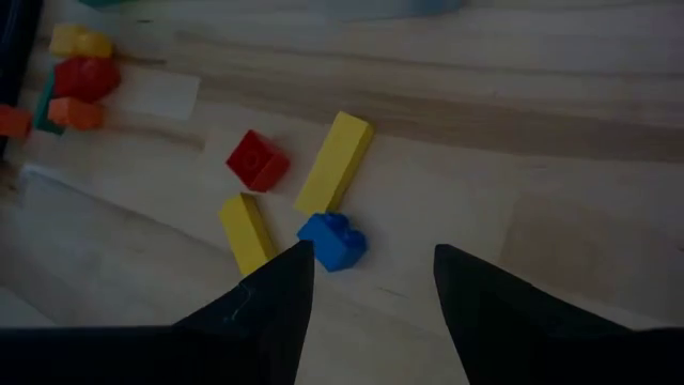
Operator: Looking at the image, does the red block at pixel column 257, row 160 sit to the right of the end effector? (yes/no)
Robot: No.
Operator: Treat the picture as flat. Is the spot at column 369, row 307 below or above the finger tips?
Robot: Below.
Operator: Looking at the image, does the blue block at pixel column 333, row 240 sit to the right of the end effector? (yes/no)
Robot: No.
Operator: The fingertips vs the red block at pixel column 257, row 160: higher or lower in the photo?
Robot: Lower.
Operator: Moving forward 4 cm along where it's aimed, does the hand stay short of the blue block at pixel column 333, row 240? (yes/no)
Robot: Yes.
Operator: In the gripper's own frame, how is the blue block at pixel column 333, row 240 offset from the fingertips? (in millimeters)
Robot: Left 18 mm, down 40 mm and forward 83 mm.
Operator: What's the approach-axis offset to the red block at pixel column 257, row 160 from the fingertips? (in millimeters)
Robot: ~139 mm.
